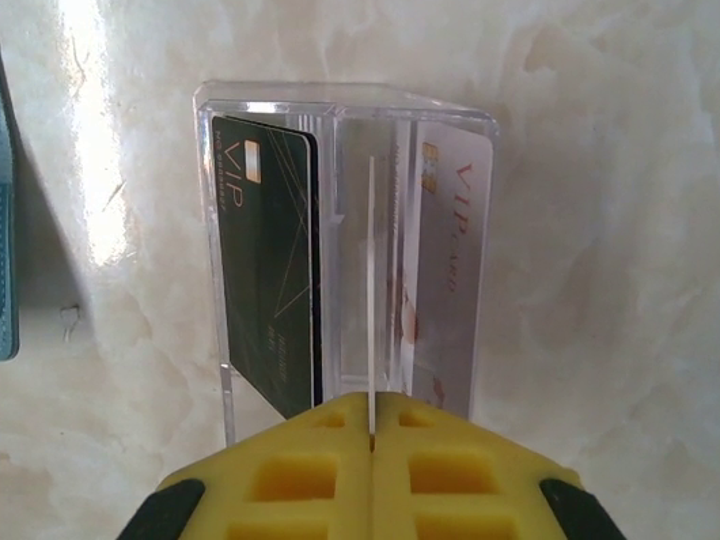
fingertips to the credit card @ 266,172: 73 mm
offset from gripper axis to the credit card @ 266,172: left by 28 mm, up by 22 mm
